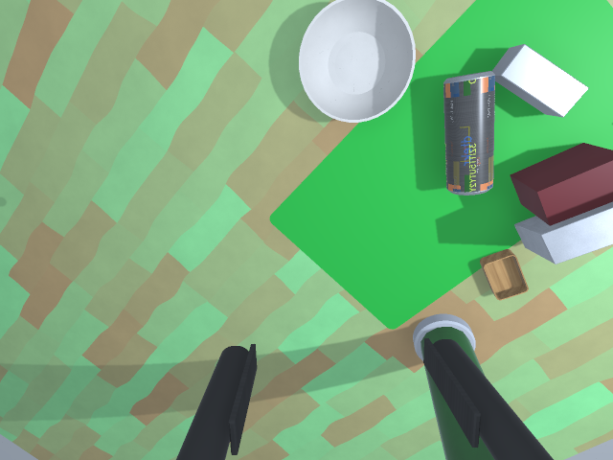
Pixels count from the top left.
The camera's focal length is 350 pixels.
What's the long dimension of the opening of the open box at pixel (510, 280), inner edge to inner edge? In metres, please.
0.060
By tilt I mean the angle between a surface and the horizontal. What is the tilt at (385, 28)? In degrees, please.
48
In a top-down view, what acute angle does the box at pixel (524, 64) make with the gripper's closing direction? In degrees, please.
32
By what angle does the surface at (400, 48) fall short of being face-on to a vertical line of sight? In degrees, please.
54
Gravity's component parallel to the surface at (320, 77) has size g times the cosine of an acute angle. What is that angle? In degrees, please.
46
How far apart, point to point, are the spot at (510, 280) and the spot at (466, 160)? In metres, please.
0.211
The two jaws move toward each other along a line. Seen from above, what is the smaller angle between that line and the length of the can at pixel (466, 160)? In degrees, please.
82
